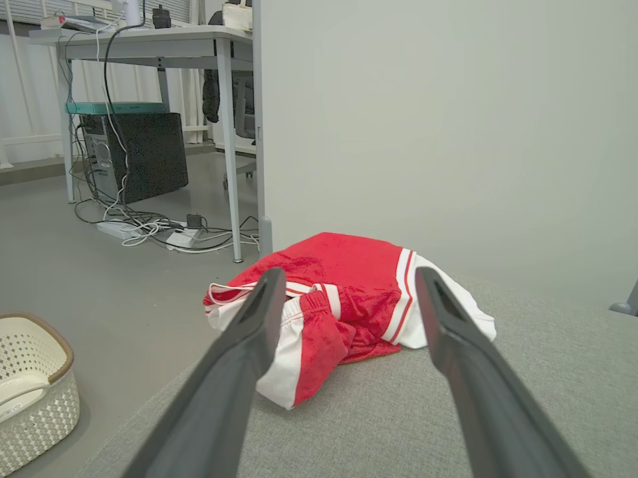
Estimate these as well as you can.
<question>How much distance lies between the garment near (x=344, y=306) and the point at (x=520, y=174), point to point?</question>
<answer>0.576 m</answer>
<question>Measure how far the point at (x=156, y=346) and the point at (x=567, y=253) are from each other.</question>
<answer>0.999 m</answer>
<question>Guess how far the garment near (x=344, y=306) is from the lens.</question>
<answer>0.281 m</answer>
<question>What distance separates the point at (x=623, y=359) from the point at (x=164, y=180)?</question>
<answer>2.098 m</answer>
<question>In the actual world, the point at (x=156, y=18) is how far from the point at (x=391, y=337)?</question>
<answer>1.322 m</answer>
